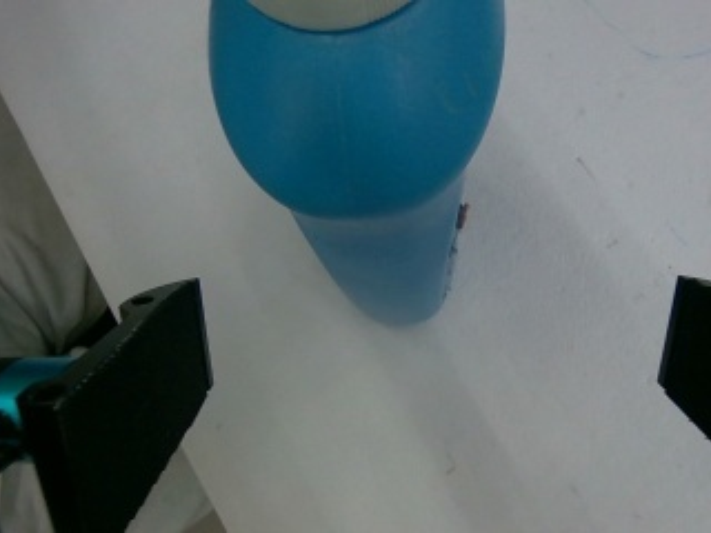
Input: Along the viewing direction, how far away is point (196, 396)?
Output: about 9.7 centimetres
Input: Along the viewing direction, how far away is point (21, 176)?
Output: about 42.7 centimetres
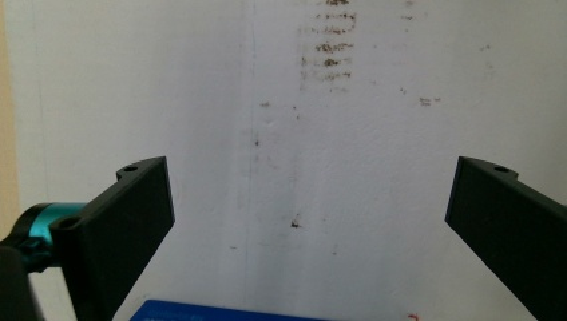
Input: Along the viewing direction, how far away is point (197, 256)?
Output: about 25.6 centimetres
Input: Along the viewing direction, how far away is point (34, 157)?
Output: about 25.0 centimetres
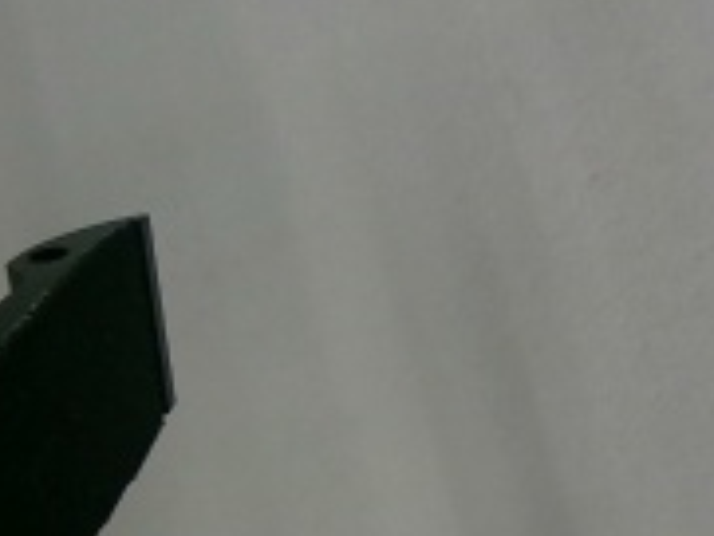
Input: Along the viewing direction, how far away is point (633, 400)?
Output: about 21.8 centimetres
Input: Along the viewing direction, how far away is point (92, 175)?
Output: about 23.6 centimetres
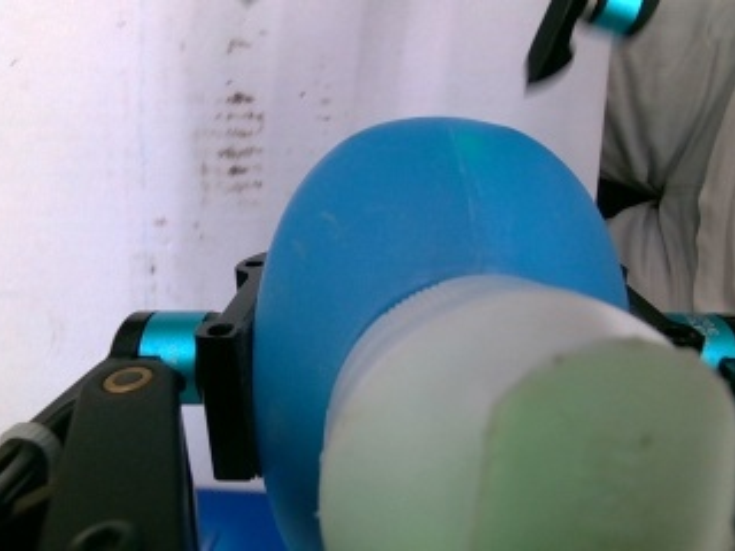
Input: Along the viewing direction, how far away is point (290, 407)?
Output: about 8.9 centimetres
Input: Along the viewing direction, how far away is point (669, 324)?
Output: about 9.9 centimetres
